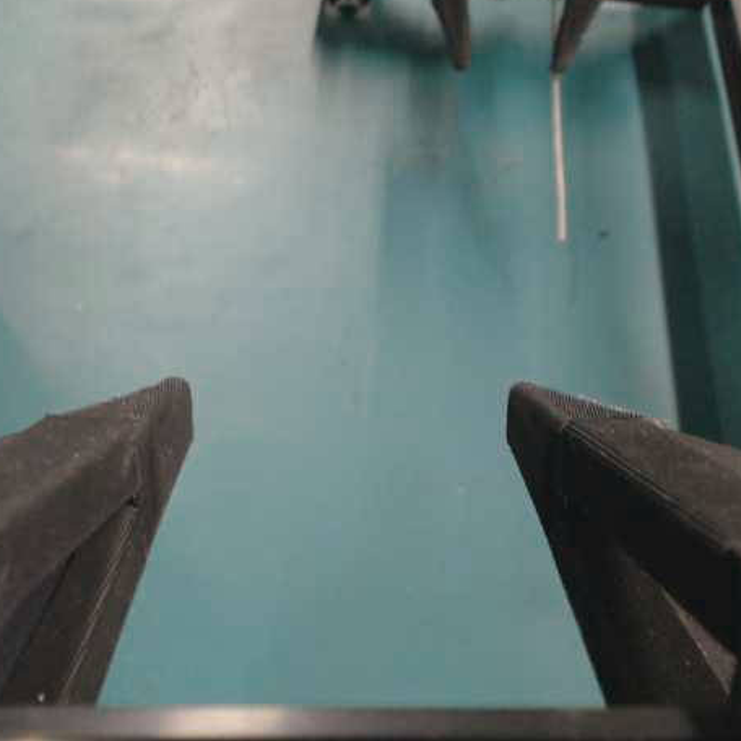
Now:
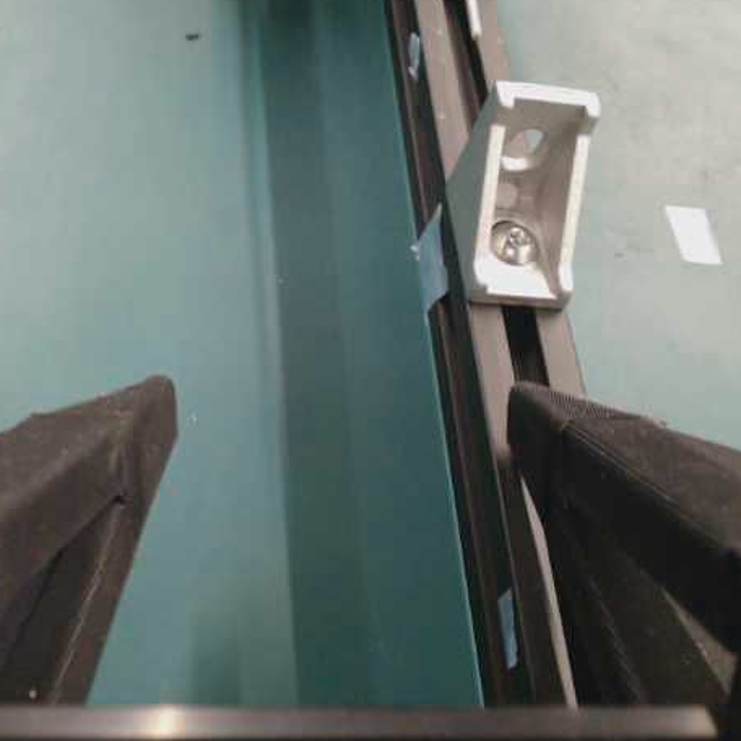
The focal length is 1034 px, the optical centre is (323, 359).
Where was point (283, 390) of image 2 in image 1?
hidden
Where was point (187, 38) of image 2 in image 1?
[601, 235]
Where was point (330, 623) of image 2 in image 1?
hidden
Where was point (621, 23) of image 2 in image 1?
out of view
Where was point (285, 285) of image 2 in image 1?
[683, 416]
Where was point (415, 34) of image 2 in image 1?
out of view
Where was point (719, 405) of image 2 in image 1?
out of view
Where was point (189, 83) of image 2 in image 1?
[605, 269]
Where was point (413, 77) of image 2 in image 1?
out of view
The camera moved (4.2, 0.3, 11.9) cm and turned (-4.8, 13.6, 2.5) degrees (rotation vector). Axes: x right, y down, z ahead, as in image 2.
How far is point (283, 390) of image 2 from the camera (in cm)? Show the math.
Match in image 1: hidden, so can't triangulate
Depth by eye ≈ 20.9 cm
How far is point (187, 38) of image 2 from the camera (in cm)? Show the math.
Match in image 1: (601, 235)
Lens distortion: small
Corrected for the turn = (601, 235) rotated by (4.8, -13.6, -2.5) degrees = (344, 145)
Disparity in x = 344 − 187 = 157 px
Pixels from centre = 344 − 323 = 21 px
Depth = (focal length × move right − pixels from centre × move ahead) ÷ disparity = (1034 × 4.2 − 21 × 11.9) ÷ 157 = (4342.8 − 249.9) ÷ 157 = 4092.9 ÷ 157 = 26.1 cm
